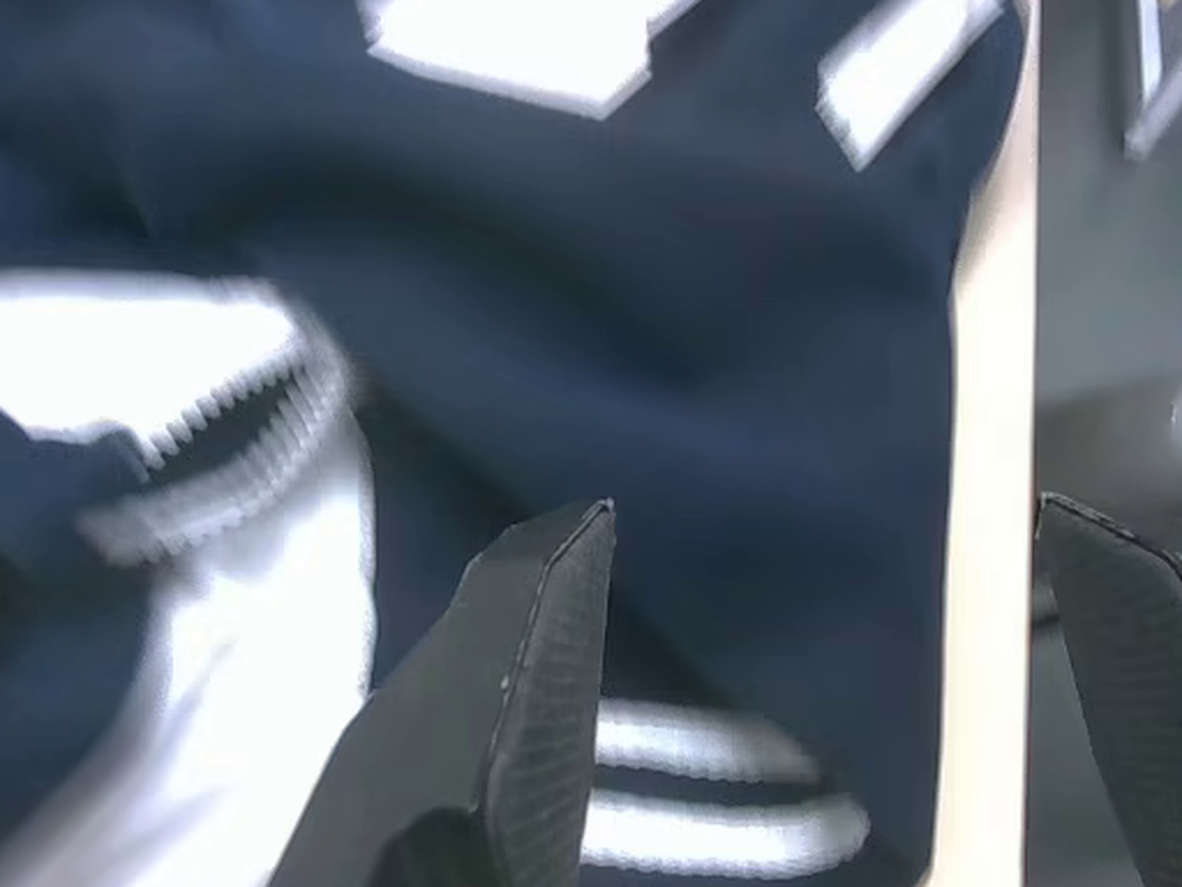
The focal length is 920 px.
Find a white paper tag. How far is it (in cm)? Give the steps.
Location: (899, 54)
Endpoints: (871, 16), (940, 77)
Span in pixels = sqrt((940 - 871)^2 + (77 - 16)^2) = 92 px
Real span: about 2.7 cm
Distance = focal length * real span / span in pixels = 920 * 2.7 / 92 = 27.0 cm
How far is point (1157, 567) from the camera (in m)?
0.078
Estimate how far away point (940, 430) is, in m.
0.219
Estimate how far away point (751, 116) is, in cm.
23.1
